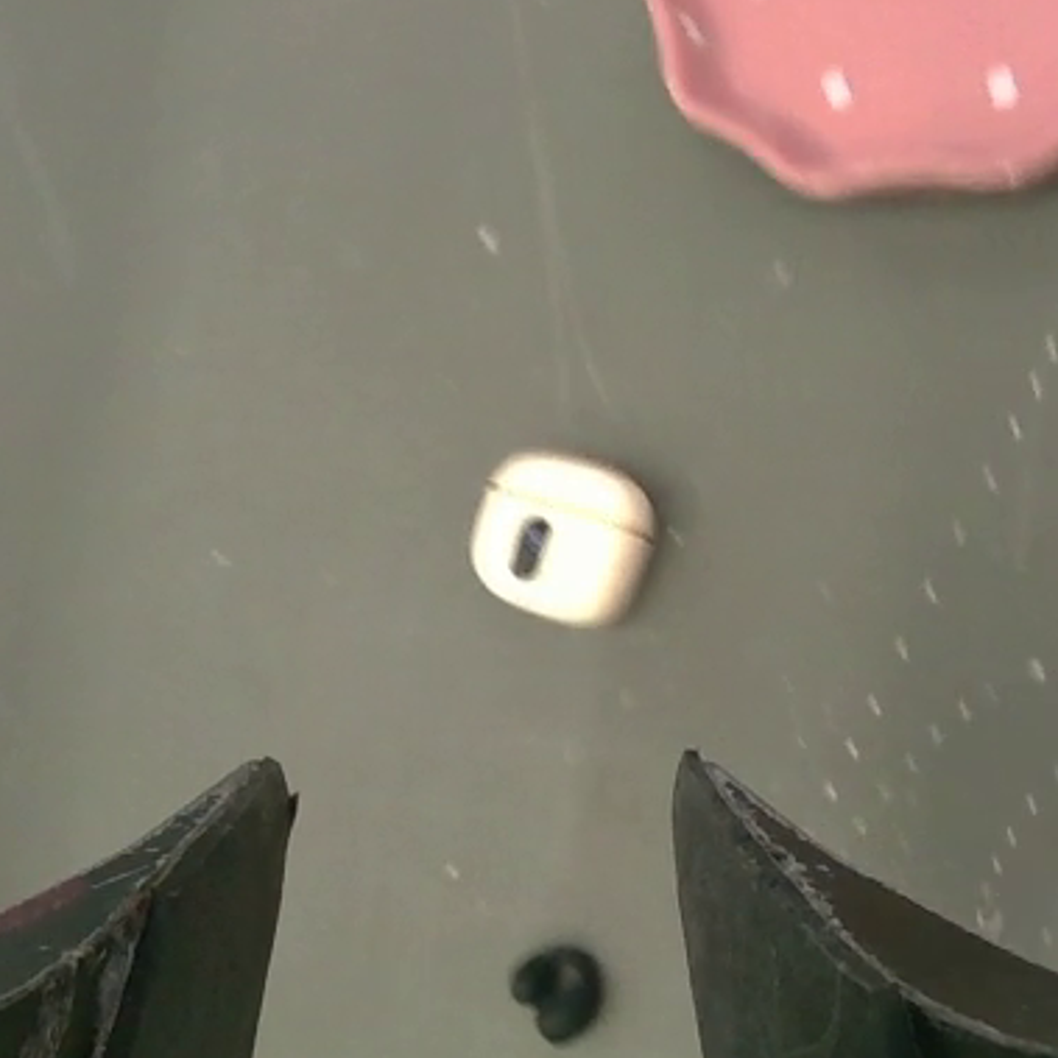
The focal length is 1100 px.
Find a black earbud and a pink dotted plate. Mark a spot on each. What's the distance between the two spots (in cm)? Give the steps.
Black earbud: at (559, 981), depth ≈ 30.1 cm
Pink dotted plate: at (863, 73), depth ≈ 28.8 cm
Offset across the image ≈ 25.7 cm
Depth offset = 30.1 − 28.8 = 1.3 cm
Distance = √(offset across the image² + depth offset²) = √(25.7² + 1.3²) = 25.7 cm
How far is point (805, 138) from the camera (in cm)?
29.2
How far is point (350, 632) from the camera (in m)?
0.380
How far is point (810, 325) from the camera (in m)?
0.295
